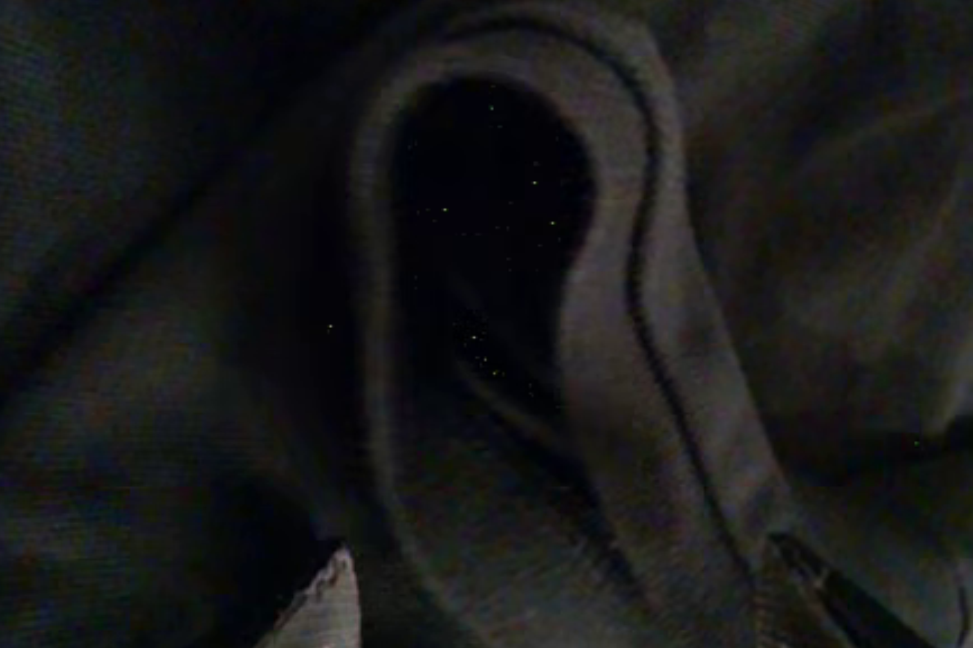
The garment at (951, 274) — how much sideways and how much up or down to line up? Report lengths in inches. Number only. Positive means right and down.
(3.5, -0.3)
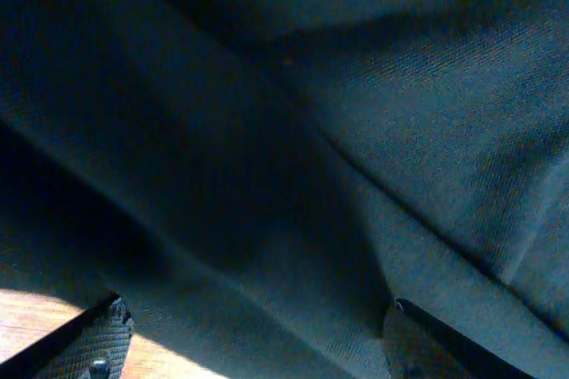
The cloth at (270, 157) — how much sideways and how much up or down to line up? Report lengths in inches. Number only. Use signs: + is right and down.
(0.2, -1.4)
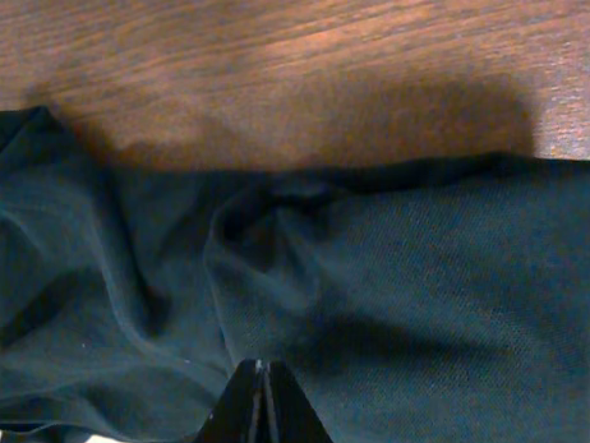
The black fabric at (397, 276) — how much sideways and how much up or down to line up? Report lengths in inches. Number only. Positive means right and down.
(1.7, -0.2)
